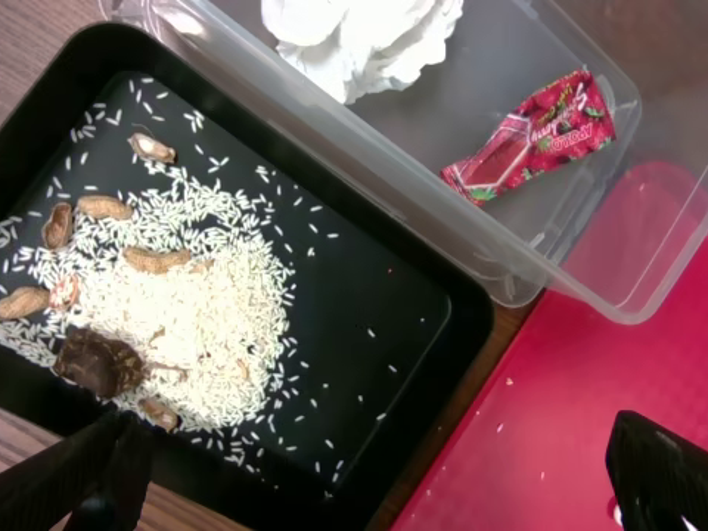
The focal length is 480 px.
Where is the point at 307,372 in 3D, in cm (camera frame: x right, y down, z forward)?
(-2.9, 6.8, 30.4)

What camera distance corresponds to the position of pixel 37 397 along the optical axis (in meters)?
0.264

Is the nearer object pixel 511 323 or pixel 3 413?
pixel 3 413

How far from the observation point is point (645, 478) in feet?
0.259

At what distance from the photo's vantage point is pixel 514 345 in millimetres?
337

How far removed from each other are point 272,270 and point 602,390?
0.266 m

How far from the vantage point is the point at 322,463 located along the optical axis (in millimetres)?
311

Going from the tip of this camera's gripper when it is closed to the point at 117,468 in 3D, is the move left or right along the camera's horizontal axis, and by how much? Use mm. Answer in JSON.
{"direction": "left", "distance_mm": 46}

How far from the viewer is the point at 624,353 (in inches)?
14.13

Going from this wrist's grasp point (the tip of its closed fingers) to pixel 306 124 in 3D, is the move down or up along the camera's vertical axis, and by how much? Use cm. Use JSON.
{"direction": "up", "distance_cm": 11.7}

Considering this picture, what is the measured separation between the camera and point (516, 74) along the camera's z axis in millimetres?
321

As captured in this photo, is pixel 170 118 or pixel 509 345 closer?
pixel 170 118

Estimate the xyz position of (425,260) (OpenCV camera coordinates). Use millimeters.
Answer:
(45, -3, 297)

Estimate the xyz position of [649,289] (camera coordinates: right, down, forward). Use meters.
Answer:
(0.154, 0.013, 0.239)

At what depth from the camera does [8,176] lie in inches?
9.72

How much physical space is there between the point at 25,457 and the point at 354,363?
0.192m

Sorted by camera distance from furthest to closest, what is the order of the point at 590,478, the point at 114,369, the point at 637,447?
1. the point at 590,478
2. the point at 114,369
3. the point at 637,447

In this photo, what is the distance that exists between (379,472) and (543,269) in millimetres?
166

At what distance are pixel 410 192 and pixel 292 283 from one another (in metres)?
0.091

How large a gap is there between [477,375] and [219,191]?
0.694ft

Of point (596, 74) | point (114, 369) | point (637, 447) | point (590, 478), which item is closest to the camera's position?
point (637, 447)

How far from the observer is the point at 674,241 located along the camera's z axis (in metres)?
0.245

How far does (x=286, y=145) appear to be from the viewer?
0.267 meters

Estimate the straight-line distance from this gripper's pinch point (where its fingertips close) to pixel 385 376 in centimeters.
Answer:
22.6

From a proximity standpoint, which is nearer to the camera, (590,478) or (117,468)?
(117,468)

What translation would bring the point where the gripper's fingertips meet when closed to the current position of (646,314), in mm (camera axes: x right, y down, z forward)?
(146, -9, 141)

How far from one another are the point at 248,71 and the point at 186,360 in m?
0.166
